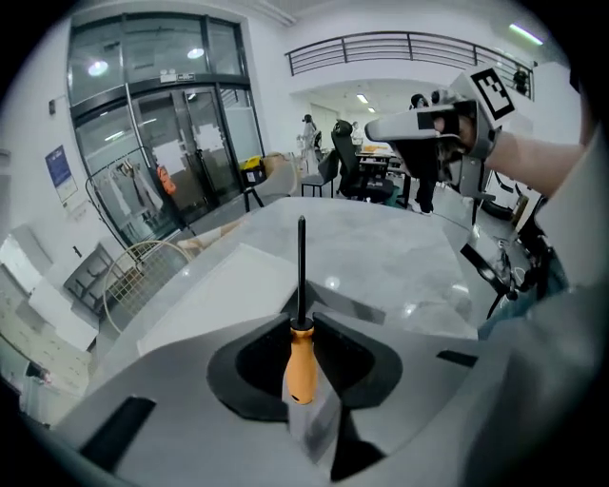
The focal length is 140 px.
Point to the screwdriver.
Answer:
(300, 354)

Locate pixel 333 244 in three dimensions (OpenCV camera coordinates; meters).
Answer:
(0.076, 0.003, 0.327)

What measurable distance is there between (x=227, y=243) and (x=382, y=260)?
40.2 centimetres

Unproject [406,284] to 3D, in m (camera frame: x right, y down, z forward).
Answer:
(0.188, 0.073, 0.215)

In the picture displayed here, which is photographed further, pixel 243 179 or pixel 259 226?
pixel 243 179

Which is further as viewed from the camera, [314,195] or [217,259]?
[314,195]

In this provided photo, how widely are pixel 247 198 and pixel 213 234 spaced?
29.73 inches

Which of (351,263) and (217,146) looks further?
(217,146)

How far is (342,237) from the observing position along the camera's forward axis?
344 mm

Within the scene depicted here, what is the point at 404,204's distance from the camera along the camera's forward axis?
178.2 cm

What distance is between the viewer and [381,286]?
0.733ft

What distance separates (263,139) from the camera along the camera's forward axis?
3.051m

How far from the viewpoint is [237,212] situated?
8.310ft

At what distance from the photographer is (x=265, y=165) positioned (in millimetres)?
3210

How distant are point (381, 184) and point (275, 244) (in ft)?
5.131

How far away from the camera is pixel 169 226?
2.043 metres

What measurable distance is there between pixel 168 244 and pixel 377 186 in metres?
1.794

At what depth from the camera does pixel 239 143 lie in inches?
106.96
